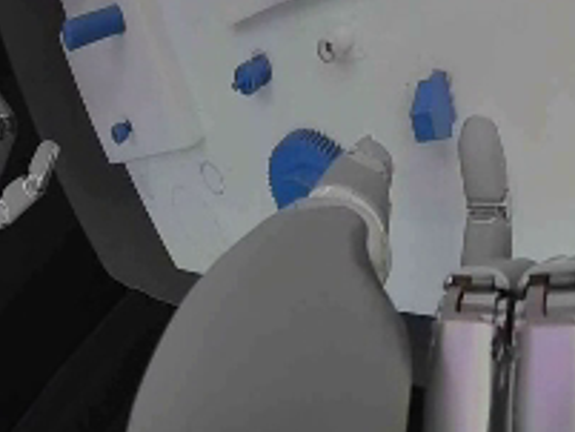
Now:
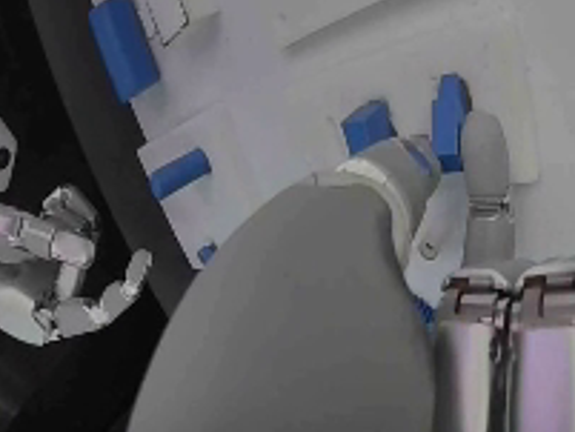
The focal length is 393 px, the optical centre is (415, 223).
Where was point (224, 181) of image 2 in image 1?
[138, 40]
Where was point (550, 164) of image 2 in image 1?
out of view
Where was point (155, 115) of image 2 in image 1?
out of view
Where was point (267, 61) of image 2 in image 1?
out of view
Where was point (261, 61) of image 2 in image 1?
out of view
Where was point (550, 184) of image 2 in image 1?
out of view
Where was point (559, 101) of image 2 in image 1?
out of view
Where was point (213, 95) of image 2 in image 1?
out of view
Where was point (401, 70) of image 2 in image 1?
out of view
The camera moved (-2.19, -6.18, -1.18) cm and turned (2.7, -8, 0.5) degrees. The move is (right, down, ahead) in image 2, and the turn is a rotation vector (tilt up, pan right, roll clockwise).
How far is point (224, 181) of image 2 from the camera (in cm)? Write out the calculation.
Same point in image 1: (138, 40)
Lens distortion: too large to triangulate
Depth by eye ≈ 24.1 cm
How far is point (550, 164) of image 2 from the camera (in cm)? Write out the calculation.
Same point in image 1: out of view, so can't triangulate
Depth by eye ≈ 14.3 cm
